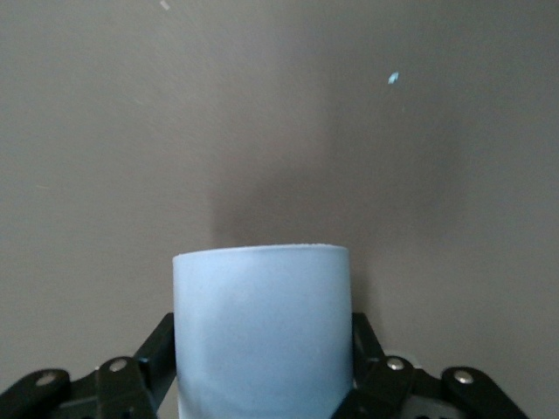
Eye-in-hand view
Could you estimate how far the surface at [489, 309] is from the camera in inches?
Its depth is about 8.1 in.
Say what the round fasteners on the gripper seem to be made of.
They seem to be made of shiny metal.
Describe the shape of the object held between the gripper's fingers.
It looks like a cylinder with a nearly flat top edge.
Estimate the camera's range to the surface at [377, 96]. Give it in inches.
8.2 in, roughly.
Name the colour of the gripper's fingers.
Black
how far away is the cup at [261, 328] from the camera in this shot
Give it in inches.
Maybe 4.0 in.
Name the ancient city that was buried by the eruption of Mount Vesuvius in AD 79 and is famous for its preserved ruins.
The city was Pompeii.
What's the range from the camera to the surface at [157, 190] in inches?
The surface at [157, 190] sits about 8.4 in away.
